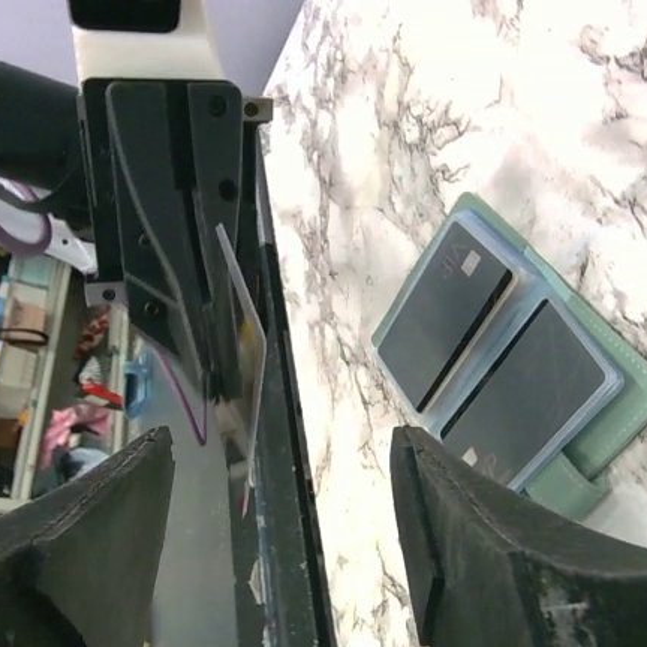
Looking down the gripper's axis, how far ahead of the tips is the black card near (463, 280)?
0.13 metres
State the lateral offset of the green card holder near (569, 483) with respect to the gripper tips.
right 0.10 metres
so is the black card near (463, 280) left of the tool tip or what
no
